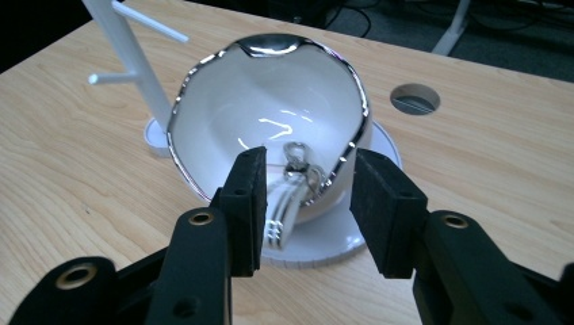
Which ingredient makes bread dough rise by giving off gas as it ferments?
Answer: Yeast
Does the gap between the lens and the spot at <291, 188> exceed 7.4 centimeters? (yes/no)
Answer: yes
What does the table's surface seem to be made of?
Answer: Light wood or wood laminate
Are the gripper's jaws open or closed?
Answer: The gripper is open, with a clear gap between its two fingers.
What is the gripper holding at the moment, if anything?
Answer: It doesn't seem to be gripping anything, though its fingers are right in front of a white bowl-like cup with a silver rim.
